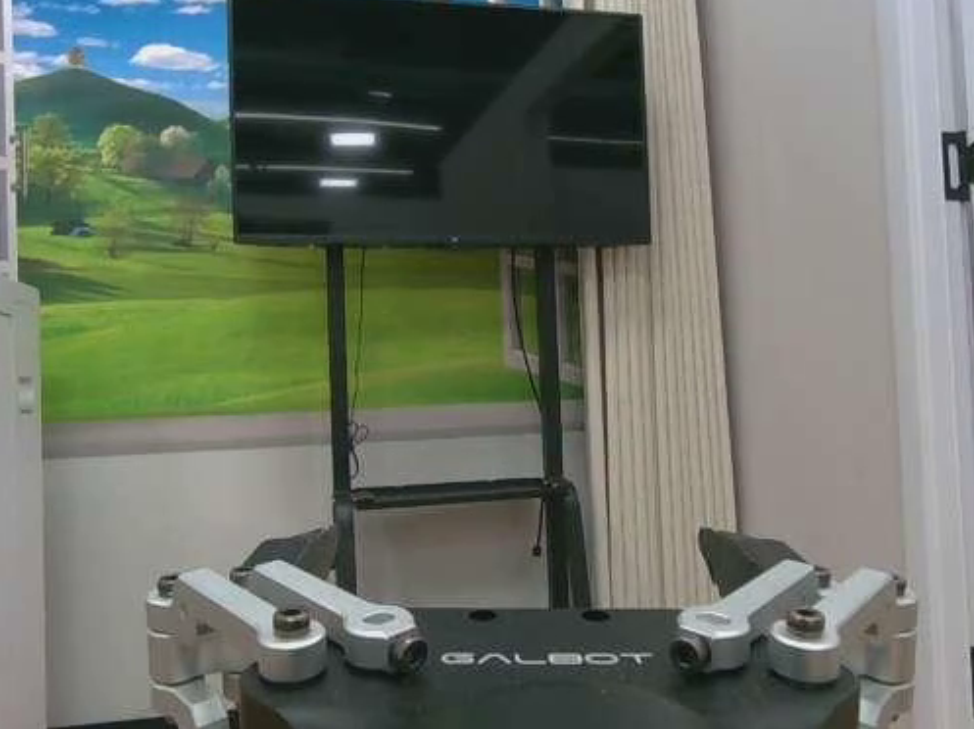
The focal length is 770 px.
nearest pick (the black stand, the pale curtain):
the black stand
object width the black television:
2ft
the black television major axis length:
3ft
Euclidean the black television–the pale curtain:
2ft
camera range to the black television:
6ft
